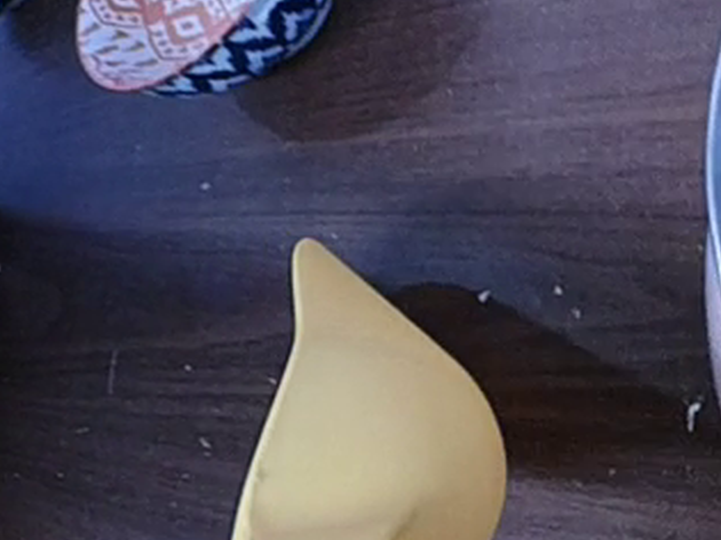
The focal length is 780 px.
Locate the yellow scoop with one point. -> (x=365, y=483)
